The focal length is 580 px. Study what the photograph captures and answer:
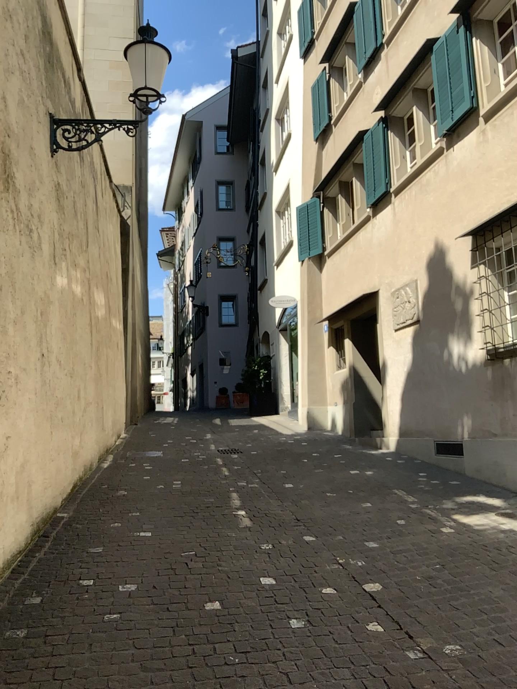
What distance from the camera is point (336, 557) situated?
4.14 m

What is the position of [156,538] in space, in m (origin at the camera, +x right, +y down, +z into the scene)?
(-0.80, 1.52, 4.47)

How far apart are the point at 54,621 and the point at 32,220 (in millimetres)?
2916

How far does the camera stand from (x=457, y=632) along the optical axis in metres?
3.05

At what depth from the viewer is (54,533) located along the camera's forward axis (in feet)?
14.7

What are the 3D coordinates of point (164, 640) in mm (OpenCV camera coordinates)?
(-482, 1508, 2918)

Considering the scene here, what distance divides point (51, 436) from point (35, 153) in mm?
2303

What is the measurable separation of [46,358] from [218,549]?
2054 mm

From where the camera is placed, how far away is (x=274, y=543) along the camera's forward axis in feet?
14.5

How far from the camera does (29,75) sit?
477cm

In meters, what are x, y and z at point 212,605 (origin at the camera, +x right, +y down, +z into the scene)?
(-0.27, 1.52, 3.32)

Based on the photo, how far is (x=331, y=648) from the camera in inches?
114

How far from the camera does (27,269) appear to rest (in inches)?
173

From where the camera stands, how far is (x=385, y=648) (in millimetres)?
2893

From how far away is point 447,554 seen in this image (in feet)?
13.6
